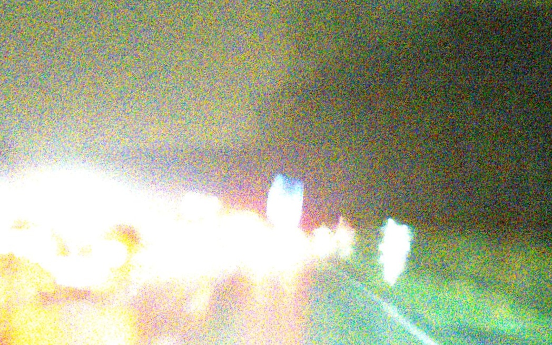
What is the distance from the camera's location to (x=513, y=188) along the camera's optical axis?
2403cm

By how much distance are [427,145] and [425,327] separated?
2514 cm

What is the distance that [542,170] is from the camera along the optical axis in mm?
23725

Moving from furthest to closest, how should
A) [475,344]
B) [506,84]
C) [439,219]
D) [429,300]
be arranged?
[506,84] → [439,219] → [429,300] → [475,344]

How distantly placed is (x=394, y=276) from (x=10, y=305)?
38.7ft

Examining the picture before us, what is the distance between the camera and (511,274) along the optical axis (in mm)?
18765

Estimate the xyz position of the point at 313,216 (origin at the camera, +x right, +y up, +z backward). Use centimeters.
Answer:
(307, -346, -7018)

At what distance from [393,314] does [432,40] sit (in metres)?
27.2

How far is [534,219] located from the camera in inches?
740

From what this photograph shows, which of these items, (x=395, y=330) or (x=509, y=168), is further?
(x=509, y=168)

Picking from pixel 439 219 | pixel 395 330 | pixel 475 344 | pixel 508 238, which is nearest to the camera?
pixel 475 344

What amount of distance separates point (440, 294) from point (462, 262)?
20.3ft

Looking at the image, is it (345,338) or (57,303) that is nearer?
(345,338)

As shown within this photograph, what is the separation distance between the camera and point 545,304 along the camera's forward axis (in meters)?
16.8

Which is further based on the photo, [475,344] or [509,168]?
[509,168]

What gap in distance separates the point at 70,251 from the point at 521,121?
670 inches

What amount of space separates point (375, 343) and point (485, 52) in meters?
27.0

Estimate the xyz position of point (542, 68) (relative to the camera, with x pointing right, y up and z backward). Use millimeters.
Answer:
(10750, 4007, -34063)

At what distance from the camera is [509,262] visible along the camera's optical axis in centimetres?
1926

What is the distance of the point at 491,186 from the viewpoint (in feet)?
82.6

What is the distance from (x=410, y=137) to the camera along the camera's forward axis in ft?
126

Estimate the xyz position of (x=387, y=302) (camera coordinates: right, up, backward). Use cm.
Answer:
(219, -242, -1650)

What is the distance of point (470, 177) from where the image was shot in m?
26.5
